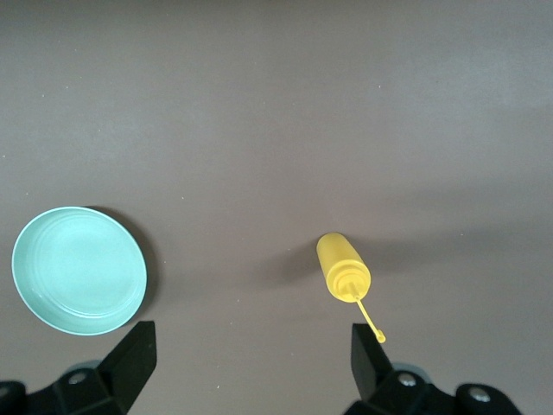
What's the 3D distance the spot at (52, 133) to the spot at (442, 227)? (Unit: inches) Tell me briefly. About 22.8 inches, straight-line.
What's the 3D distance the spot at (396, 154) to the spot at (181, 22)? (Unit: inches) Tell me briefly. About 13.5 inches, straight-line.
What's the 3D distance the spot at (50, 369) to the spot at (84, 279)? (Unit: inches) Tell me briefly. About 6.9 inches, straight-line.
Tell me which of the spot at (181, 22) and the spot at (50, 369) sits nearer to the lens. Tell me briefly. The spot at (181, 22) is closest.
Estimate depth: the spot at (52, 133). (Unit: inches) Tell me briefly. 18.7 inches, roughly.
